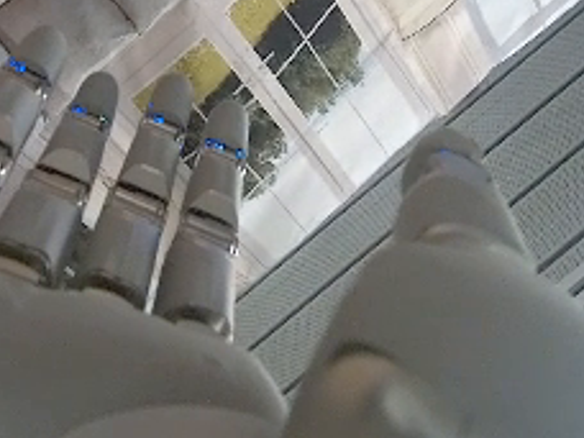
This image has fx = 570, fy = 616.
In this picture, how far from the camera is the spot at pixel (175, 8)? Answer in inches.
30.6 inches.
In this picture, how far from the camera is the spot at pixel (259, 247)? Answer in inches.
42.0 inches.
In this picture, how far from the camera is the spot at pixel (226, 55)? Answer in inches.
32.9 inches.
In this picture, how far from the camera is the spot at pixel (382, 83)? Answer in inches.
39.5 inches.
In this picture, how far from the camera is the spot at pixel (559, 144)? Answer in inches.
72.8 inches.
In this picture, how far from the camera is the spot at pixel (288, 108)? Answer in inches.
36.5 inches.
